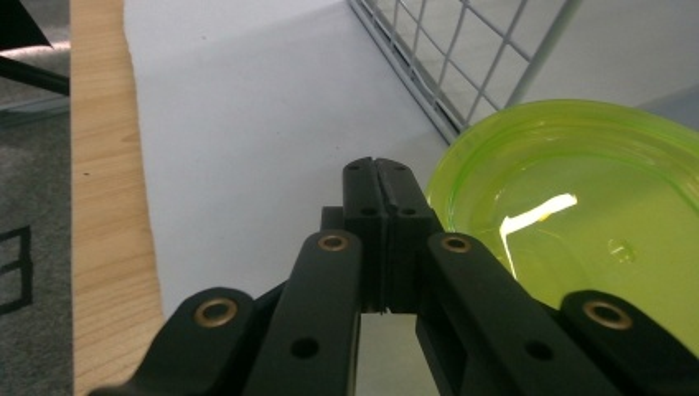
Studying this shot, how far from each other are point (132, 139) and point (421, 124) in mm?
150

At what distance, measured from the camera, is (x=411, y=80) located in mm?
205

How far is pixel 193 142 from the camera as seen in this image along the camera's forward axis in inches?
6.99

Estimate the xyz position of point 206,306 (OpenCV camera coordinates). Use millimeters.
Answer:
(-25, 19, 62)

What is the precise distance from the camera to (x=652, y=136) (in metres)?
0.120

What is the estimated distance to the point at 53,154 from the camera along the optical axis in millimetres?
1012

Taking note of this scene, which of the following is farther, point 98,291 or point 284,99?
point 284,99

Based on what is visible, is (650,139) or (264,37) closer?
(650,139)

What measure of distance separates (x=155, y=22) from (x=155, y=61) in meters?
0.037

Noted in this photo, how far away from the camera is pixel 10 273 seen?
0.839 m

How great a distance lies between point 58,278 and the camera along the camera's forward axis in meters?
0.842

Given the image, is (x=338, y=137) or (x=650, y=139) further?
(x=338, y=137)

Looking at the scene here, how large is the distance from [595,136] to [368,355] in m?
0.112

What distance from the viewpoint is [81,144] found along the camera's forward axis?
180mm

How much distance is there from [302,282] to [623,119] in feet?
0.397

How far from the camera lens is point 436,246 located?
3.00 inches

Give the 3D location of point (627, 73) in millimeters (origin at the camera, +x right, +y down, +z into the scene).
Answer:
(155, -70, 198)
